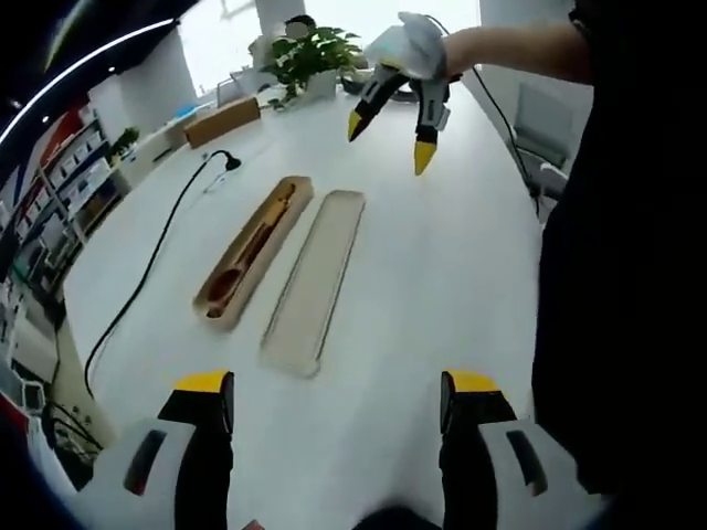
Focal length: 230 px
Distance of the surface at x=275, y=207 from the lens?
Looking through the camera, the surface at x=275, y=207 is about 31 cm away.
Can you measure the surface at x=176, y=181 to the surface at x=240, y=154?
Going straight from the surface at x=176, y=181 to the surface at x=240, y=154 covers 21 cm.
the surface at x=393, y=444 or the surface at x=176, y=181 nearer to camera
Between the surface at x=393, y=444 and the surface at x=176, y=181, the one more in the foreground is the surface at x=393, y=444.
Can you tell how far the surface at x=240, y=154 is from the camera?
Along the camera's viewing axis, the surface at x=240, y=154 is 50 cm out.
